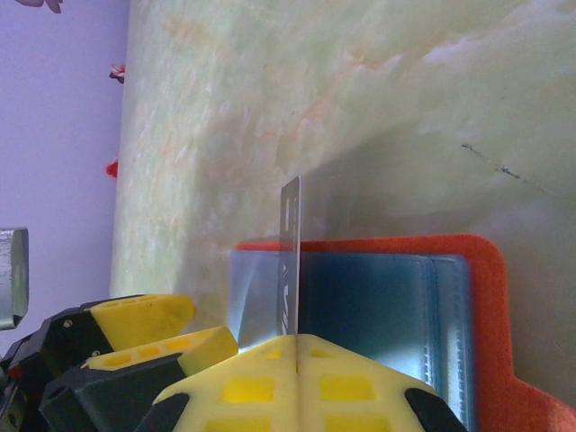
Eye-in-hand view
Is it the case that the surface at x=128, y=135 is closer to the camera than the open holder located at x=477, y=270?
No
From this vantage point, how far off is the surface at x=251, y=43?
0.205 meters or so.
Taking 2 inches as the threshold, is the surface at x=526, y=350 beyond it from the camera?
Yes
